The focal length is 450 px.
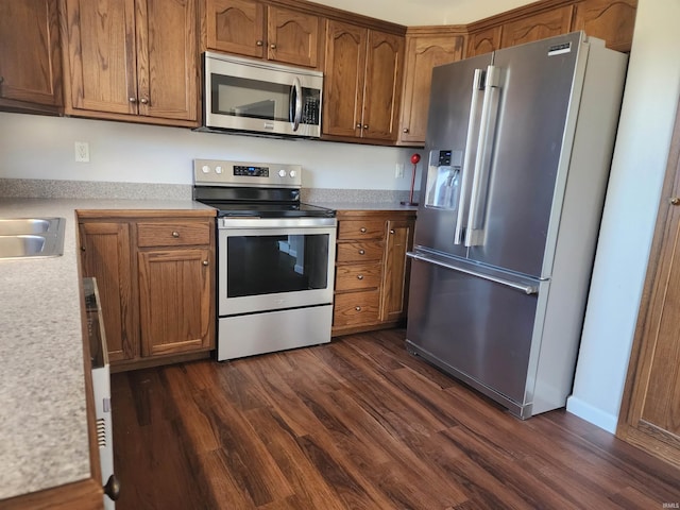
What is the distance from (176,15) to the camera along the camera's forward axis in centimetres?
236

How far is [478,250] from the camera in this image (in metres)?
2.29

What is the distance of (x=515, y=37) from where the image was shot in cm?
268

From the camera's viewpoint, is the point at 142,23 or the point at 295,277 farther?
the point at 295,277

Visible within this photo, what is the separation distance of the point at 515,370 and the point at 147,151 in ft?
7.77

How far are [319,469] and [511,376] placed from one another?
3.43ft

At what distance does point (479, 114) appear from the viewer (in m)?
2.23

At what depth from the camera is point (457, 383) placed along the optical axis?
2.51m

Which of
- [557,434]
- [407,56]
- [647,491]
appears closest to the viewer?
[647,491]

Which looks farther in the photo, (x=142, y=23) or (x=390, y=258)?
(x=390, y=258)

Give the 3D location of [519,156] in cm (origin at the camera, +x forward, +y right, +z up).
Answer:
(208, 83, 46)

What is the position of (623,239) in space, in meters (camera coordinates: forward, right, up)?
(2.04, 1.28, 0.07)

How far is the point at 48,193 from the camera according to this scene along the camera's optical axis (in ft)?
8.06

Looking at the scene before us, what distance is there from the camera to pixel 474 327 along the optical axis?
2.36m

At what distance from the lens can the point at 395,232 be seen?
3055 millimetres

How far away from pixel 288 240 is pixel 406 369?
103cm

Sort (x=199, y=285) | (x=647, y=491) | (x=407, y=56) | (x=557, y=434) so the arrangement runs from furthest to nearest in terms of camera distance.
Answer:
(x=407, y=56) > (x=199, y=285) > (x=557, y=434) > (x=647, y=491)

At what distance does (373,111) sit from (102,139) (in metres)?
1.69

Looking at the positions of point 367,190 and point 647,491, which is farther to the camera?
point 367,190

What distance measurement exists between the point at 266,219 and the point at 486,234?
1187 mm

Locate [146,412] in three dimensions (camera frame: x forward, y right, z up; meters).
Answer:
(2.04, -0.88, -0.72)

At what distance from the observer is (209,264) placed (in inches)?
97.0

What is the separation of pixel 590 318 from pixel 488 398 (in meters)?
0.65
